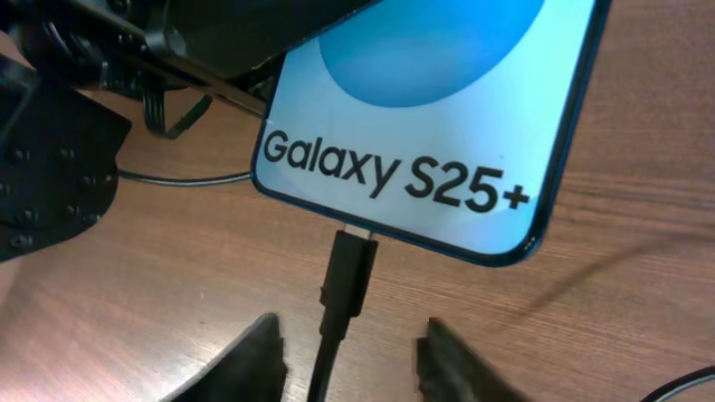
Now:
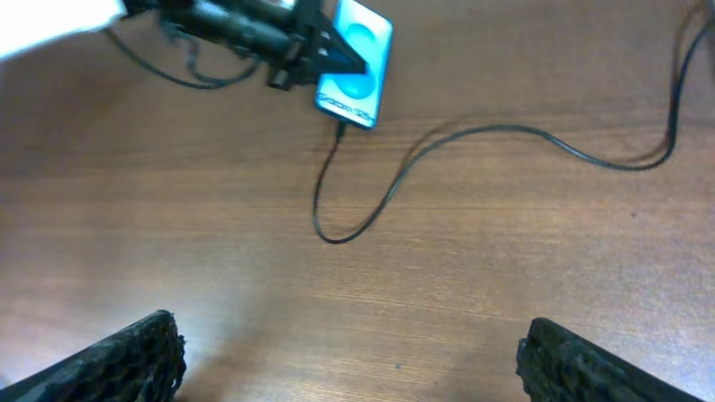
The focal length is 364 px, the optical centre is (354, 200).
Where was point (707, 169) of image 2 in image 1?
out of view
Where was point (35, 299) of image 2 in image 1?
[99, 328]
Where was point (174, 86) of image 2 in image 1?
hidden
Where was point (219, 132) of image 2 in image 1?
hidden
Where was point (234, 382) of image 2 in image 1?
out of view
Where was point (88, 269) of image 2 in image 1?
[157, 308]
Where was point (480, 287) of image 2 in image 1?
out of view
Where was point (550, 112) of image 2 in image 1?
out of view
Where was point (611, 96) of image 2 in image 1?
out of view
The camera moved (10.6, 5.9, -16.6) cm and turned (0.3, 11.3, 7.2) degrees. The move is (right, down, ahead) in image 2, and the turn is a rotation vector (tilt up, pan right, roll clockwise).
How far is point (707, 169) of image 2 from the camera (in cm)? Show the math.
Same point in image 1: out of view, so can't triangulate
Estimated depth ≈ 31.8 cm
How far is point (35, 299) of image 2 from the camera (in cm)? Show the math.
Same point in image 1: (99, 328)
Lens distortion: small
Corrected for the turn = (99, 328) rotated by (-0.3, -11.3, -7.2) degrees = (-4, 395)
Shift in y = 395 - 299 = 96 px
Pixels from centre = 395 - 200 = 195 px
Depth = (focal length · move down - pixels from centre · move ahead) / shift = (364 · 5.9 - 195 · (-16.6)) / 96 = (2147.6 - (-3237)) / 96 = 5384.6 / 96 = 56.1 cm
